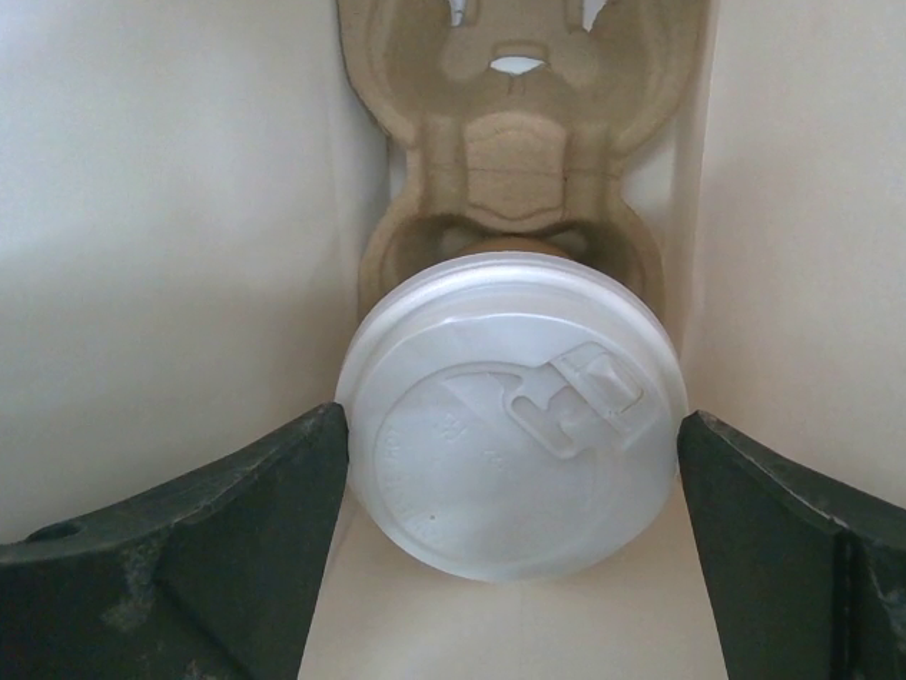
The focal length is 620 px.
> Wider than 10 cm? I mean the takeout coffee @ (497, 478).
nope
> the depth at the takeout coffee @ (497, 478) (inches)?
5.7 in
